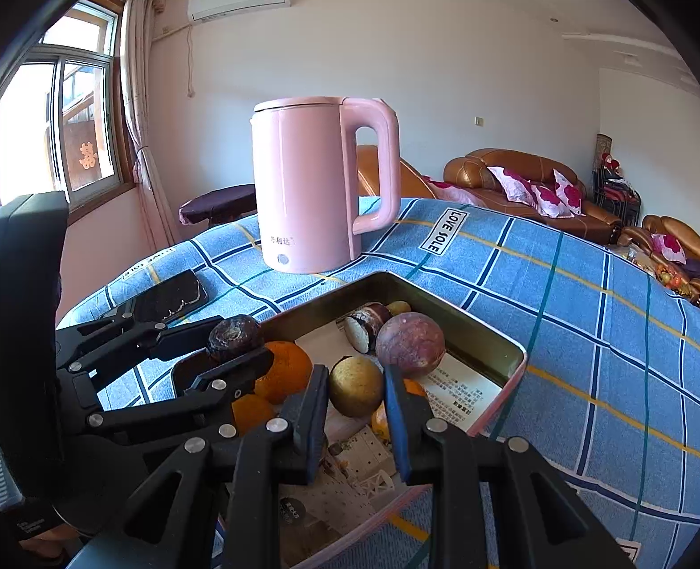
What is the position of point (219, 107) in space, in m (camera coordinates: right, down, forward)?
(-1.005, -1.388, 1.620)

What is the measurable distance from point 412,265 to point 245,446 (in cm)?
29.6

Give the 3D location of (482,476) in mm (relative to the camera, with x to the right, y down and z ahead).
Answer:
(38, 54, 57)

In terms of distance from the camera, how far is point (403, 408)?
84 millimetres

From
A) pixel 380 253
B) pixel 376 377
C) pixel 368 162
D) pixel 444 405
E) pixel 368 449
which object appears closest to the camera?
pixel 376 377

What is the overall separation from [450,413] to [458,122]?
2.666 m

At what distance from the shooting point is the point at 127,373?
19.2 centimetres

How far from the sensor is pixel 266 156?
28.4 cm

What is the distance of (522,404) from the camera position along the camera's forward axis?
161 mm

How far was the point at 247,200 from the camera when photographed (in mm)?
1600

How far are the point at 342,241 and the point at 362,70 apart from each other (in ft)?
7.176

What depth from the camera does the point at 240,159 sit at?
74.28 inches

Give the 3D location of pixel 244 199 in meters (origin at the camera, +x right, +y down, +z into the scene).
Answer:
(-0.669, -0.549, 1.589)

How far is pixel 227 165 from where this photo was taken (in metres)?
1.881

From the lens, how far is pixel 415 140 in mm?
2115

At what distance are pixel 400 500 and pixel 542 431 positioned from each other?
0.419ft

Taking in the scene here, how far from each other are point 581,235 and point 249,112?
117.63 inches

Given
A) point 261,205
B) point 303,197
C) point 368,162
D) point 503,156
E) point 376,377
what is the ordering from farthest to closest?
point 503,156 → point 368,162 → point 261,205 → point 303,197 → point 376,377

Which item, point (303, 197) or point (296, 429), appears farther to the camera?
point (303, 197)

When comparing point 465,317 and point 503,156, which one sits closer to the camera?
point 465,317

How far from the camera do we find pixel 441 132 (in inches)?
82.98

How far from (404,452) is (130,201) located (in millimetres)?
2091

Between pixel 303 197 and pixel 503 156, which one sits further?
pixel 503 156
